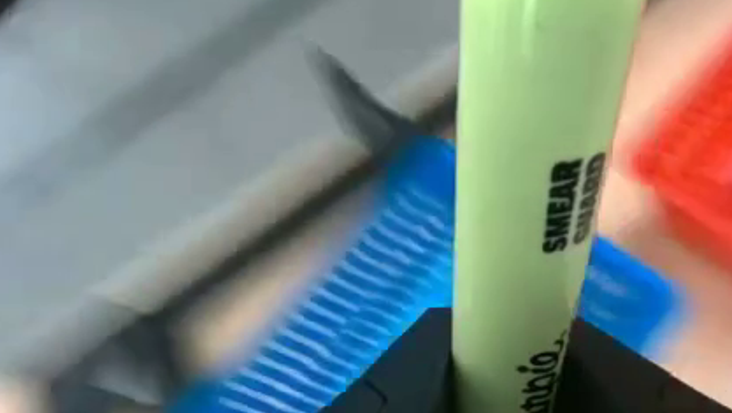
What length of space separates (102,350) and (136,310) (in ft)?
0.076

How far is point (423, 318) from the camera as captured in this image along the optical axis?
0.099 meters

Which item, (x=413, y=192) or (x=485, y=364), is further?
(x=413, y=192)

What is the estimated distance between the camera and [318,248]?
29.2cm

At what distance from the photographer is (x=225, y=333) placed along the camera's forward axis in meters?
0.290

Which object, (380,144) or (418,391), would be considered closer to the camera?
(418,391)

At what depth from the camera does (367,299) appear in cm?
23.6

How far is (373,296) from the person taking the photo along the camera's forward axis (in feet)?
0.776

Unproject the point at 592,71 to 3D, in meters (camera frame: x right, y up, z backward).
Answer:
(0.023, 0.014, -0.055)

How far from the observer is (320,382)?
0.234m

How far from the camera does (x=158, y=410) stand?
0.870 feet

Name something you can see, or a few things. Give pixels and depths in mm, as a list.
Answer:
- yellow-green marker [546, 194]: 62 mm
- blue basket [392, 294]: 237 mm

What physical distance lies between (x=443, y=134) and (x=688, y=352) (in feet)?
0.514

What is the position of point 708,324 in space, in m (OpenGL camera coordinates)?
(0.136, -0.047, -0.208)

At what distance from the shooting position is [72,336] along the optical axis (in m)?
0.297

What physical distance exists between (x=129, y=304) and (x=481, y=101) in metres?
0.276

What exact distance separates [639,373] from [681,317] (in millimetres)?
166
